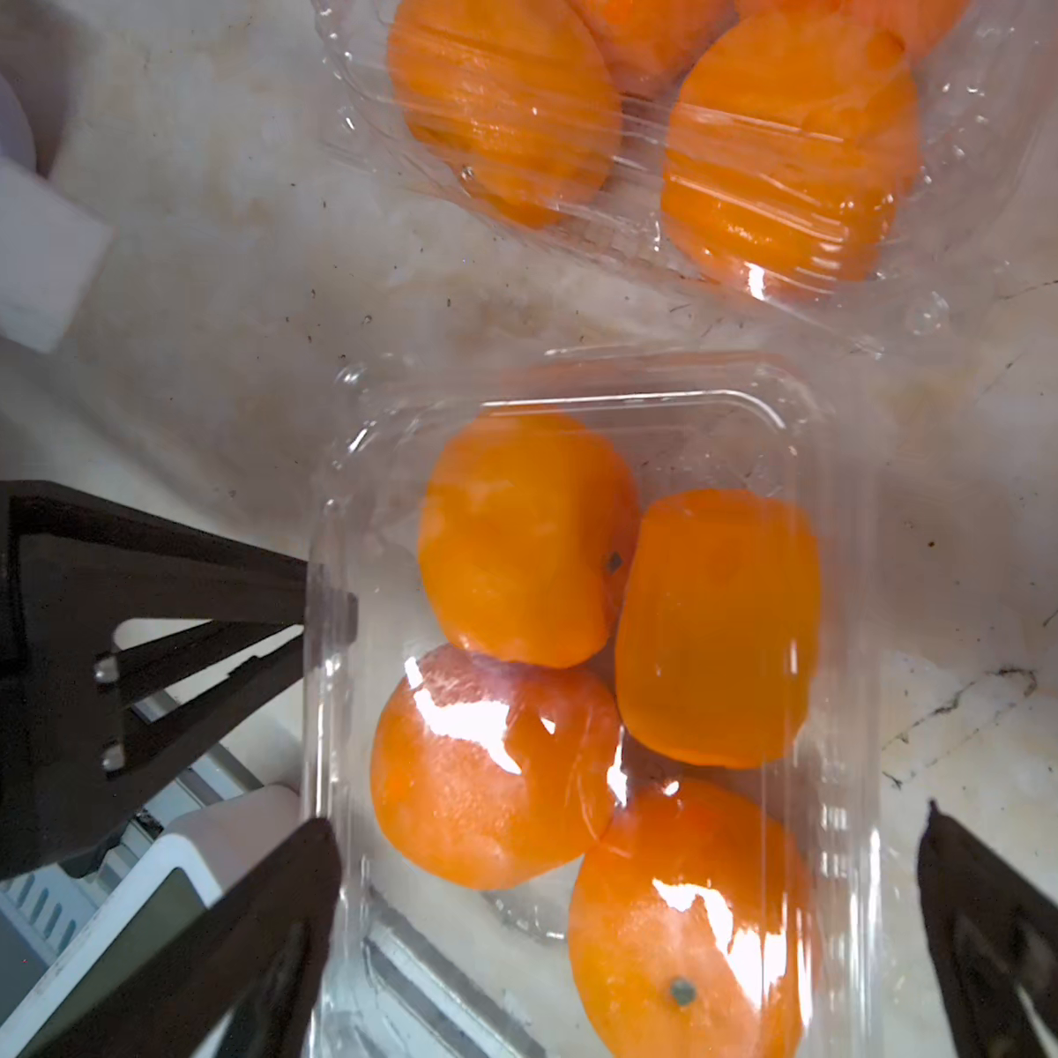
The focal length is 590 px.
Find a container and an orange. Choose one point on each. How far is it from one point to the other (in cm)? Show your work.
Container: at (799, 170), depth ≈ 16.4 cm
Orange: at (499, 740), depth ≈ 16.6 cm
Difference across the image ≈ 16.9 cm
Depth difference = 16.6 - 16.4 = 0.2 cm
Distance = √(difference across the image² + depth difference²) = √(16.9² + 0.2²) = 16.9 cm
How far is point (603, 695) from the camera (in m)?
0.172
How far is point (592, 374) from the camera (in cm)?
23.1
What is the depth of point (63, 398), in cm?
30.4
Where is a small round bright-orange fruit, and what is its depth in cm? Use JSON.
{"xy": [528, 516], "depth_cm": 16.1}
